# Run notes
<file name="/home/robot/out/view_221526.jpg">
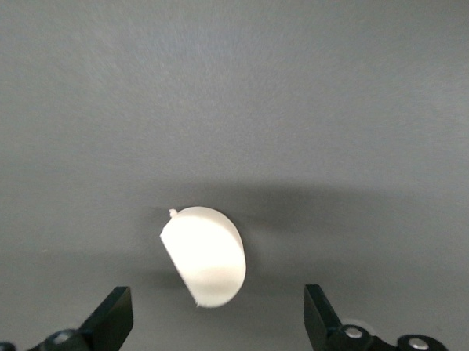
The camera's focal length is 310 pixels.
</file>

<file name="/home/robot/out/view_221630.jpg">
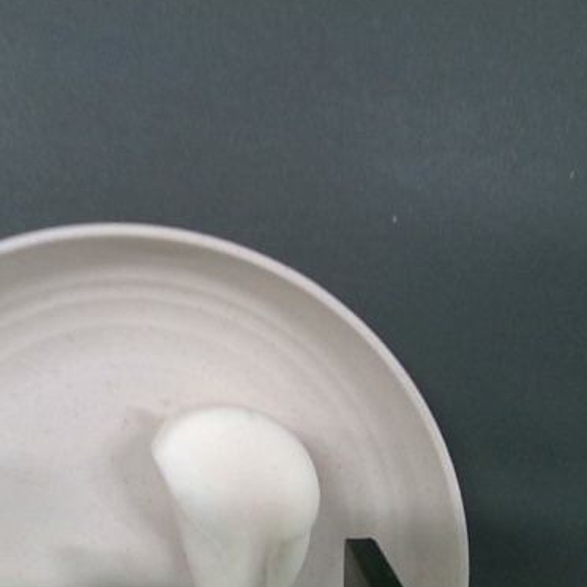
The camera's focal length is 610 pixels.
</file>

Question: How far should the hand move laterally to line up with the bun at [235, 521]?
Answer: right 19 mm

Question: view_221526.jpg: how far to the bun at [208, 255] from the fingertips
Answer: approx. 36 mm

